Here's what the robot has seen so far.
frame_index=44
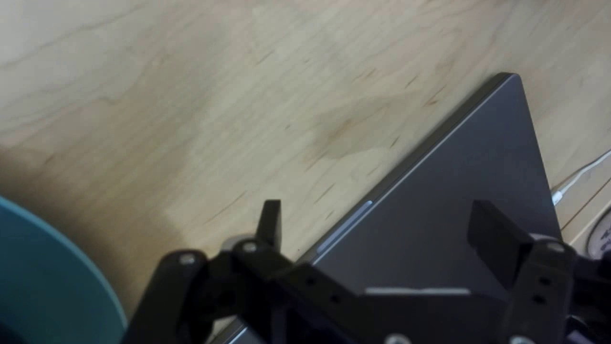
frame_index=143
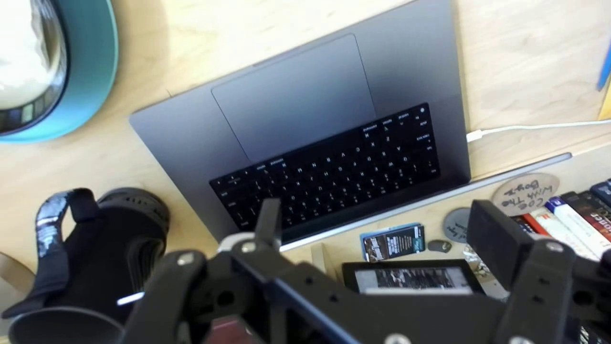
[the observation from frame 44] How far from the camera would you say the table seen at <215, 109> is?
20.0 cm
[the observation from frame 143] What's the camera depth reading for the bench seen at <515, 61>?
40.5 cm
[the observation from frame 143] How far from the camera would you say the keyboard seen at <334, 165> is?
44.0 cm
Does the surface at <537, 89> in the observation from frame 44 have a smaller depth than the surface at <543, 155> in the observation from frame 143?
Yes
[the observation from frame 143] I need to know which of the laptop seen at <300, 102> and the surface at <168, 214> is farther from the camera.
The surface at <168, 214>
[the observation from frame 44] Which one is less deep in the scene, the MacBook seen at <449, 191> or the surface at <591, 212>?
The MacBook seen at <449, 191>
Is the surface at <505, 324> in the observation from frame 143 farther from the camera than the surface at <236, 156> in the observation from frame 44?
No
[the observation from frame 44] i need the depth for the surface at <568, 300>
8.6 cm
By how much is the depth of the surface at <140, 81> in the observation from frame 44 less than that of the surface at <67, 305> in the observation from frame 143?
9.8 cm
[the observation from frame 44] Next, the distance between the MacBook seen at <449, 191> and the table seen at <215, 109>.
20.4 cm
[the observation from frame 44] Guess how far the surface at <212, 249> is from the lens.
23.2 cm
